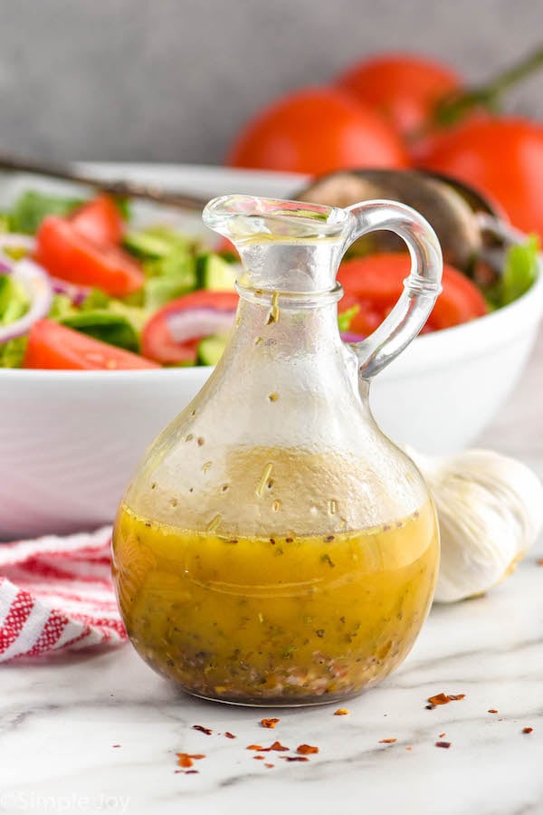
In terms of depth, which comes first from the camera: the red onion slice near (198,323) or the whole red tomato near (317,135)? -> red onion slice
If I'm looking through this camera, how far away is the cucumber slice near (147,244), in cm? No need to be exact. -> 80
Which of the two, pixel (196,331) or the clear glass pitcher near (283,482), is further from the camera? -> pixel (196,331)
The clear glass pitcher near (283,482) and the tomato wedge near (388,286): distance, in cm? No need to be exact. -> 18
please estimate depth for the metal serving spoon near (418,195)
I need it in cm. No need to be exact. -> 71
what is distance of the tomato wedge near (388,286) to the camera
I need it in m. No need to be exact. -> 0.66
